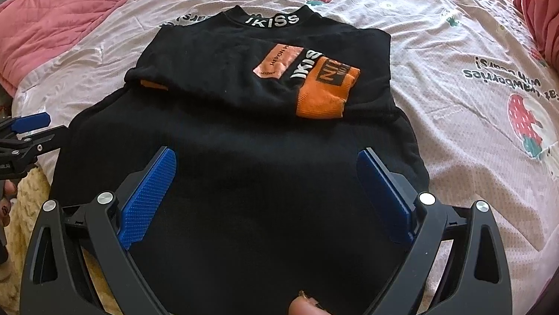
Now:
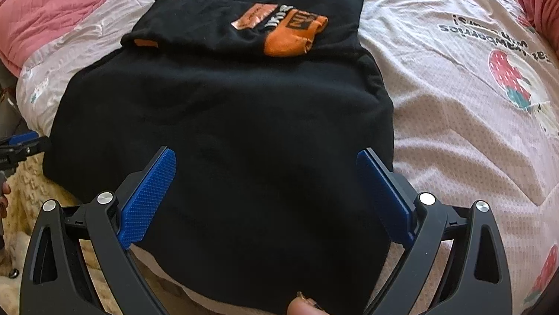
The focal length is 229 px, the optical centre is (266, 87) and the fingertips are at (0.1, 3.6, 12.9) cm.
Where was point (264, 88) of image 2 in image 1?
[302, 165]
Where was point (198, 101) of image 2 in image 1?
[229, 178]
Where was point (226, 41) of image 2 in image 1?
[251, 97]
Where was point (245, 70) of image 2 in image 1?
[276, 135]
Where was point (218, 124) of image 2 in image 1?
[254, 205]
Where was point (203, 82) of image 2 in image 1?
[232, 152]
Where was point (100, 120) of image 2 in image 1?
[111, 181]
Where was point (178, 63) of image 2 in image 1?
[196, 118]
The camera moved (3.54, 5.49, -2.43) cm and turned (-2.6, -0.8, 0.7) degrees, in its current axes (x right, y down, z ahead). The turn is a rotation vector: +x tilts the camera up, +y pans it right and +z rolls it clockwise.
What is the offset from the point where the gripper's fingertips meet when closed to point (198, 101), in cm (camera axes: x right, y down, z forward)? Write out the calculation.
Match in image 1: (229, 178)
Lens distortion: too large to triangulate
Depth by eye ≈ 21.1 cm
Right of the camera ≈ -6.5 cm
Down from the camera ≈ 1.4 cm
From the fingertips = (right, down, depth) − fingertips = (-6.5, 1.4, 21.1) − (0.1, 3.6, 12.9) = (-6.6, -2.2, 8.2) cm
Between the fingers? no
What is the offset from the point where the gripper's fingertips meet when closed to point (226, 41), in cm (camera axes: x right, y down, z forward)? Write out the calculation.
Match in image 1: (251, 97)
Lens distortion: small
Corrected for the turn = (251, 97) rotated by (2.6, 0.8, -0.7) degrees = (254, 87)
Disparity in y = 87 − 41 = 46 px
Pixels from centre = 87 − 87 = 0 px
Depth = (focal length × move down − pixels from centre × move ahead) ÷ disparity = (229 × 5.49 − 0 × (-2.43)) ÷ 46 = (1257.21 − 0) ÷ 46 = 1257.21 ÷ 46 = 27.3 cm
Right of the camera = (x − centre x) × depth ÷ focal length = (226 − 266) × 27.3 ÷ 229 = -4.8 cm
Down from the camera = (y − centre y) × depth ÷ focal length = (41 − 87) × 27.3 ÷ 229 = -5.5 cm
From the fingertips = (right, down, depth) − fingertips = (-4.8, -5.5, 27.3) − (0.1, 3.6, 12.9) = (-4.9, -9.1, 14.4) cm
Between the fingers? no
